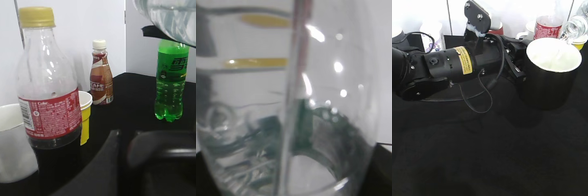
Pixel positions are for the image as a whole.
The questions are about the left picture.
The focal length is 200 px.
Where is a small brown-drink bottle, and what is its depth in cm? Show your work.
Location: (101, 79)
Endpoints: (99, 39), (102, 104)
Size in the image = sqrt((102 - 99)**2 + (104 - 39)**2) = 65 px
Physical size ~ 15.8 cm
Distance = focal length * physical size / size in the image = 200 * 15.8 / 65 = 48.6 cm
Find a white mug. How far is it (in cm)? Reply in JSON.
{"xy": [8, 139], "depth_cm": 27.5}
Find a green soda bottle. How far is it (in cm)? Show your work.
Location: (171, 81)
Endpoints: (156, 79), (184, 82)
Size in the image = sqrt((184 - 156)**2 + (82 - 79)**2) = 28 px
Physical size ~ 5.5 cm
Distance = focal length * physical size / size in the image = 200 * 5.5 / 28 = 39.3 cm
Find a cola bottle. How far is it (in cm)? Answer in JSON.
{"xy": [49, 102], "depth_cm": 19.6}
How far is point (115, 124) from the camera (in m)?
0.427
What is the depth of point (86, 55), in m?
0.571
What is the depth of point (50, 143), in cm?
21.3
